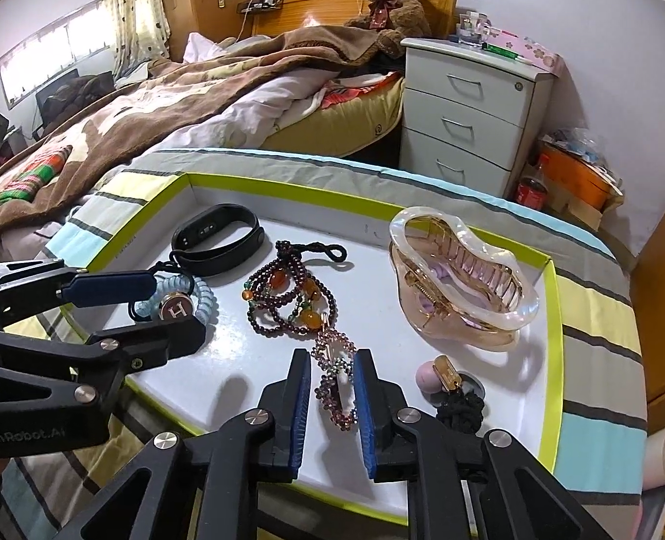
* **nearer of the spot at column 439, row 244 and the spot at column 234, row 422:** spot at column 234, row 422
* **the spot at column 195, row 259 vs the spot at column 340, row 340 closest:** spot at column 340, row 340
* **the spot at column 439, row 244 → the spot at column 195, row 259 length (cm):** 14.3
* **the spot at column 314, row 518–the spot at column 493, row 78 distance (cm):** 87.6
